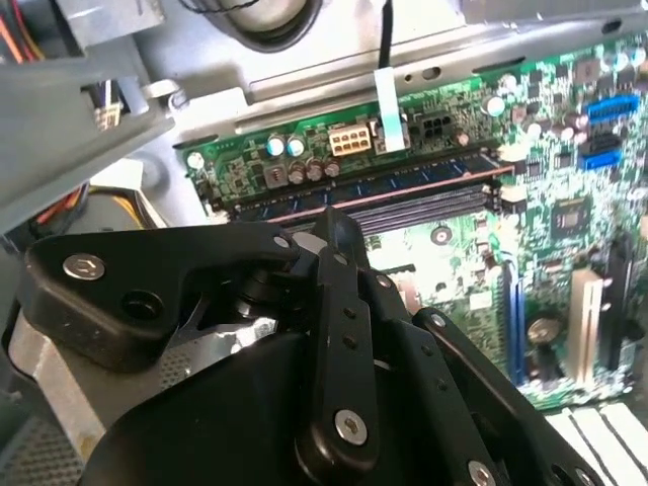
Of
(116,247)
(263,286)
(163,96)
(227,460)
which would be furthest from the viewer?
(163,96)

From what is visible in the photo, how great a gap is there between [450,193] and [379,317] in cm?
12.4

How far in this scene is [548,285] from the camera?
0.796ft

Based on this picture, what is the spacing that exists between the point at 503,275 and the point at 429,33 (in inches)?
5.56

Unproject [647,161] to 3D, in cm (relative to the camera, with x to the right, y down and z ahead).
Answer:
(16.9, -4.2, 20.7)

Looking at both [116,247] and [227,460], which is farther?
[116,247]

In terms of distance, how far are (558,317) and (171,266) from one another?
0.252 metres

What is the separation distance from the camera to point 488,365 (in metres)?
0.105

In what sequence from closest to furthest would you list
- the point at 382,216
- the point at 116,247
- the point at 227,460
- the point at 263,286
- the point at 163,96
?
the point at 227,460
the point at 116,247
the point at 263,286
the point at 163,96
the point at 382,216

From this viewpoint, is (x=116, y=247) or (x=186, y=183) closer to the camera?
(x=116, y=247)

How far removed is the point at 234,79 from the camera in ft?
0.660

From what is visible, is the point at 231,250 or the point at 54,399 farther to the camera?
the point at 231,250

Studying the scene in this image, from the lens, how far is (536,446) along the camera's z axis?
0.081m

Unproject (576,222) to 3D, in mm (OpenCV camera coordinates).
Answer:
(143, -11, 223)

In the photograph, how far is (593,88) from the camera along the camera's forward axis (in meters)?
0.191

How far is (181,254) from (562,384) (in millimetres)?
299

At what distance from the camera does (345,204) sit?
0.181 m

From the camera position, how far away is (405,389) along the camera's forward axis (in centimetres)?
8.2

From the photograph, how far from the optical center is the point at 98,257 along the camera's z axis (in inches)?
2.86

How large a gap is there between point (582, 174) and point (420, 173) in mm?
95

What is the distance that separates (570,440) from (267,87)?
30.4 centimetres

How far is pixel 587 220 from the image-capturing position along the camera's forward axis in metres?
0.223

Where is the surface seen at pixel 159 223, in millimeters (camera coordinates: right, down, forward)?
(-93, -11, 227)
